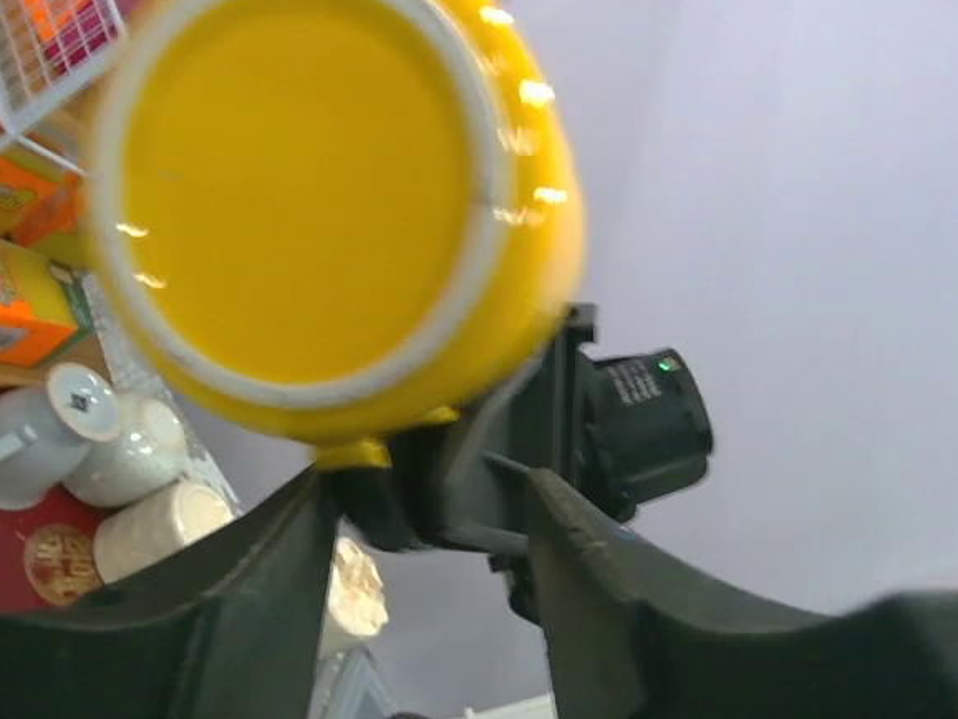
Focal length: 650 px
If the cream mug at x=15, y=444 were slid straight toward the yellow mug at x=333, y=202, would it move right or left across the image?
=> Right.
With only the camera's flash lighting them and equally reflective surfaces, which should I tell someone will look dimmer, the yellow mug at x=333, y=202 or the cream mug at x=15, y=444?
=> The cream mug.
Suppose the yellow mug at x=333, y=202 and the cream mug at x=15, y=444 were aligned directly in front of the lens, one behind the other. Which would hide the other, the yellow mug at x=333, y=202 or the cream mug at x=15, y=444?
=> The yellow mug.
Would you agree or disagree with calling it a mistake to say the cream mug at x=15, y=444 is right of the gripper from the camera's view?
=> Agree.
